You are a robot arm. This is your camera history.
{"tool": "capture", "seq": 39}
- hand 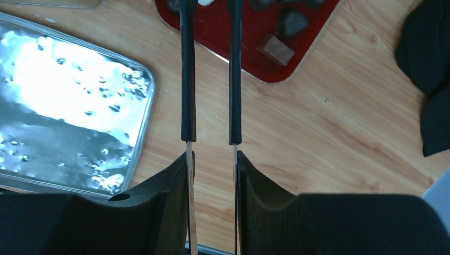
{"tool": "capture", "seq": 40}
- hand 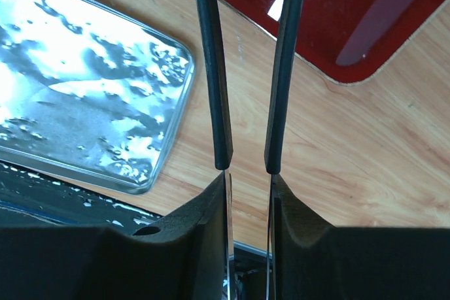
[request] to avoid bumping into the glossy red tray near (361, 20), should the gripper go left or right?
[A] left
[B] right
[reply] [A] left
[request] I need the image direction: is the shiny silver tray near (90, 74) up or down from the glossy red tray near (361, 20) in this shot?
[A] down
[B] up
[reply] [A] down
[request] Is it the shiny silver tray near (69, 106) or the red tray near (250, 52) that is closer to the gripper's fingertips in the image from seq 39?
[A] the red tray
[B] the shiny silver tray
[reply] [A] the red tray
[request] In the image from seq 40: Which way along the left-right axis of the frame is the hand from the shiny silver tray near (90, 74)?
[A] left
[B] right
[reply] [B] right
